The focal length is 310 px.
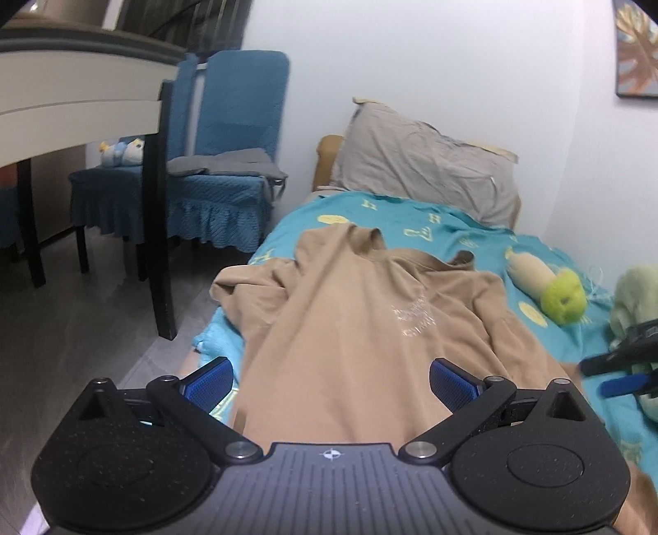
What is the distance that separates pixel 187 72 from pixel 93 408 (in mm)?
1482

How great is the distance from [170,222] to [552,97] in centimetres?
167.1

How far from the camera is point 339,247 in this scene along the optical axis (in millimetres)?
423

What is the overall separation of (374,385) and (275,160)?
1201 mm

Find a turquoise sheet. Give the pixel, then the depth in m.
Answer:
(465, 231), 0.772 m

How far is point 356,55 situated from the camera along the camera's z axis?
990mm

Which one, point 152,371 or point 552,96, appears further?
point 552,96

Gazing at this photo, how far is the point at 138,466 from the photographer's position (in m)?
0.05

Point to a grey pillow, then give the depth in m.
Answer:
[424, 165], 0.958 m

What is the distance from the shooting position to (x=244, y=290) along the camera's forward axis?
33.3cm

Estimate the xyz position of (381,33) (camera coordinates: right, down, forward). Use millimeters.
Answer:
(204, -1034, 931)

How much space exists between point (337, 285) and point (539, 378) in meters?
0.26

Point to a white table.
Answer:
(62, 107)

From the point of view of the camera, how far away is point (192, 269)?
1179 mm

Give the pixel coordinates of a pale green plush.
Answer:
(638, 296)

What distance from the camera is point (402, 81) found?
101.7 centimetres

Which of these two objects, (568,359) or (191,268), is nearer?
(568,359)

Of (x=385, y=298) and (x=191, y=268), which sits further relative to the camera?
(x=191, y=268)

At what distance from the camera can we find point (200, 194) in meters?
0.87

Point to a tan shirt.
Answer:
(350,321)

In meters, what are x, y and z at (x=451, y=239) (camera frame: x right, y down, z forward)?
(0.278, -0.110, 0.673)

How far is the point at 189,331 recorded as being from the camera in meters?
0.87
